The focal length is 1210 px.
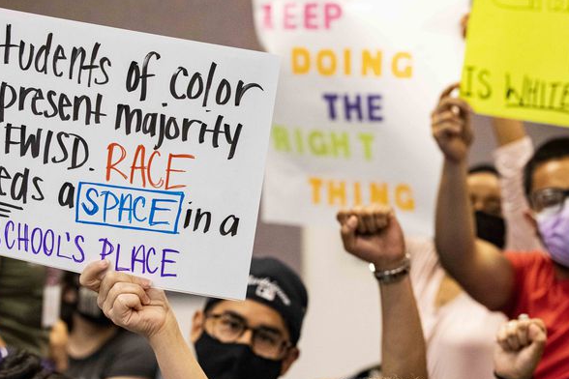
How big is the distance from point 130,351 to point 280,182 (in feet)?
2.40

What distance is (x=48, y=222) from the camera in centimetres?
223

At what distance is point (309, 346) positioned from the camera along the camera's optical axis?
6082 millimetres

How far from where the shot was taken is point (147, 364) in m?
3.81

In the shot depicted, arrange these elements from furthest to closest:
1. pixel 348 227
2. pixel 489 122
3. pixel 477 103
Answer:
1. pixel 489 122
2. pixel 477 103
3. pixel 348 227

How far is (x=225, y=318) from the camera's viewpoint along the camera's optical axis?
294 cm

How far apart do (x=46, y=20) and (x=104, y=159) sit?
0.89ft

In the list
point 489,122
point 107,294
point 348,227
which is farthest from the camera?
point 489,122

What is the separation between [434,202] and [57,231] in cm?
171

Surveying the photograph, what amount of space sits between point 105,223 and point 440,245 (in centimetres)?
124

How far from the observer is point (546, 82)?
3263 mm

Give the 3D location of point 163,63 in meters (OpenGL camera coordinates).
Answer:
(-0.22, 0.23, -2.23)

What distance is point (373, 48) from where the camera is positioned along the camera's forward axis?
3.83 m

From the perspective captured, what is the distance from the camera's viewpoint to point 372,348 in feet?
19.9

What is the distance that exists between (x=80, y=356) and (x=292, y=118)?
1.13 meters

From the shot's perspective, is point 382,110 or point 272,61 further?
point 382,110

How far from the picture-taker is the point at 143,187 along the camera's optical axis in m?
2.22

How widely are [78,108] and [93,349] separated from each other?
2.08 m

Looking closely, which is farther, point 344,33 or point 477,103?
point 344,33

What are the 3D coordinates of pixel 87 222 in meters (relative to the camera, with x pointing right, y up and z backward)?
(-0.36, -0.06, -2.23)

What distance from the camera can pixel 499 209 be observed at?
4.15 meters

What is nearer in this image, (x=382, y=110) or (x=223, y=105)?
(x=223, y=105)

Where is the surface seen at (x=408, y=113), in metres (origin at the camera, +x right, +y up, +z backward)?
(0.39, 0.24, -3.79)
